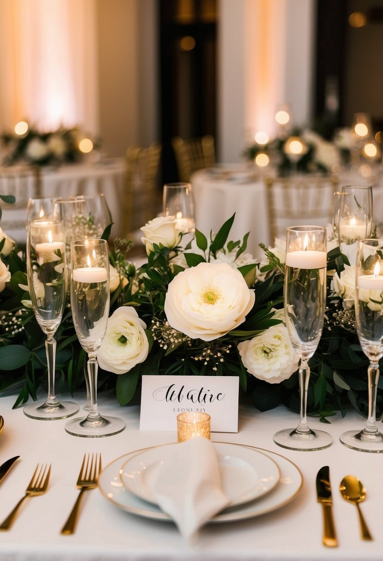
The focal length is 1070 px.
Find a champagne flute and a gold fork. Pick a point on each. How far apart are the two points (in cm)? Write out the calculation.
Champagne flute: at (304, 320), depth ≈ 131.2 cm
Gold fork: at (83, 485), depth ≈ 123.8 cm
Difference in the image plane ≈ 32.3 cm
Depth difference = 131.2 − 123.8 = 7.4 cm
Straight-line distance = √(difference in the image plane² + depth difference²) = √(32.3² + 7.4²) = 33.1 cm
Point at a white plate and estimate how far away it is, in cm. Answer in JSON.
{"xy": [228, 515], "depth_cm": 114.1}
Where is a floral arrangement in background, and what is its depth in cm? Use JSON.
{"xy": [304, 152], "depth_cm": 438.5}
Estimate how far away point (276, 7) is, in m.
6.374
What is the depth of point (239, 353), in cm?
146.1
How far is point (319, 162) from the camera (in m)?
4.430
